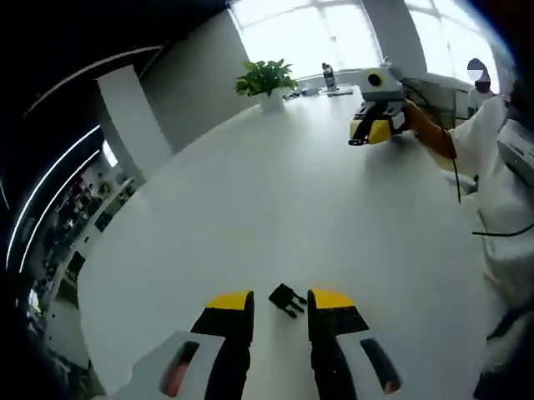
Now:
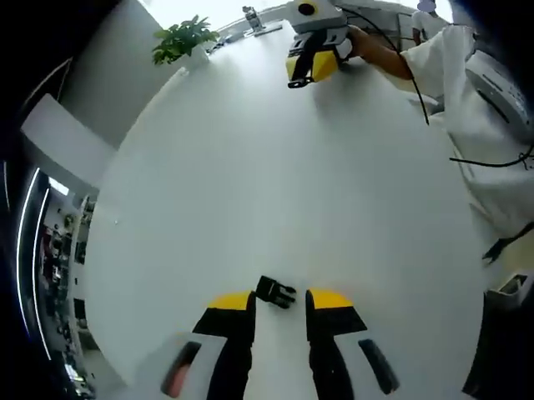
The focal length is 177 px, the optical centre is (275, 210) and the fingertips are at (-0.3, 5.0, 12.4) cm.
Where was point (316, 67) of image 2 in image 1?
[373, 131]
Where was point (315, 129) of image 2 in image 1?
[360, 184]
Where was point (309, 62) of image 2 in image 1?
[368, 127]
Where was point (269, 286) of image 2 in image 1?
[285, 294]
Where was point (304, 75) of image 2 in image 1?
[363, 137]
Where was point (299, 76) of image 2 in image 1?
[359, 137]
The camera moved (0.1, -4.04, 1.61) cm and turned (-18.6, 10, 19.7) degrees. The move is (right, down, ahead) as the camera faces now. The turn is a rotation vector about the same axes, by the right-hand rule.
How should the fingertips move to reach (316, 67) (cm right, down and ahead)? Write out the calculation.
Match in image 1: (373, 131)
Lens distortion: too large to triangulate
Estimated depth ≈ 14.0 cm
Right of the camera ≈ 4.5 cm
Down from the camera ≈ -15.4 cm
Offset = (right, down, depth) - fingertips = (4.5, -15.4, 14.0) - (-0.3, 5.0, 12.4) = (4.8, -20.4, 1.6) cm
If I closed now, would that point be between the fingertips? no
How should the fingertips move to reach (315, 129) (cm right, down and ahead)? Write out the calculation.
Match in image 1: (360, 184)
Lens distortion: small
Corrected for the turn = (360, 184) rotated by (18.6, -10, -19.7) degrees = (309, 100)
Shift in y = 100 - 129 = -29 px
Pixels from centre = 100 - 210 = -110 px
Depth = (focal length × move down - pixels from centre × move ahead) / shift = (177 × (-4.04) - (-110) × 1.61) / (-29) = (-715.08 - (-177.1)) / (-29) = -537.98 / (-29) = 18.6 cm
Right of the camera ≈ 4.7 cm
Down from the camera ≈ -9.3 cm
Offset = (right, down, depth) - fingertips = (4.7, -9.3, 18.6) - (-0.3, 5.0, 12.4) = (5.0, -14.3, 6.2) cm
If I closed now, would that point be between the fingertips? no
